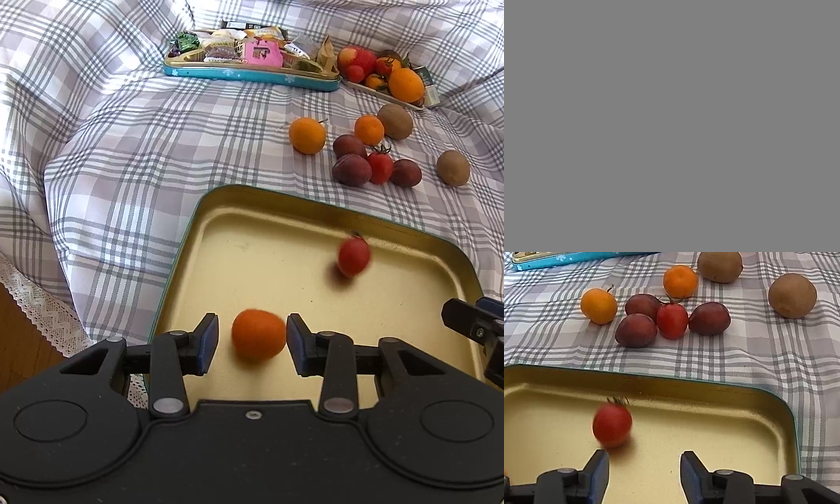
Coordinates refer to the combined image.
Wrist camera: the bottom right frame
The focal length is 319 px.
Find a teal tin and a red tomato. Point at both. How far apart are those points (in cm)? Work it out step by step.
Teal tin: pixel (595, 254), depth ≈ 49.1 cm
Red tomato: pixel (612, 425), depth ≈ 25.8 cm
Gap in the image plane ≈ 24.9 cm
Depth gap = 49.1 − 25.8 = 23.3 cm
Straight-line distance = √(gap in the image plane² + depth gap²) = √(24.9² + 23.3²) = 34.1 cm
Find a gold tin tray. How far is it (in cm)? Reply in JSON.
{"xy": [723, 411], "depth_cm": 28.5}
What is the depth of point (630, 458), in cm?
26.8
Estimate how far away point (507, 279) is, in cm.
50.6
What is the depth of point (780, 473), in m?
0.238
